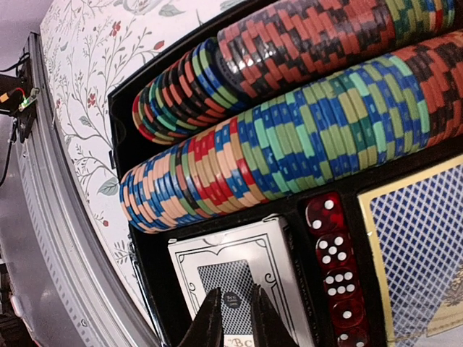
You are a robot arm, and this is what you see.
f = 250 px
Distance from the claw tips to the card deck at (x=239, y=278) is estimated at 1.3 centimetres.
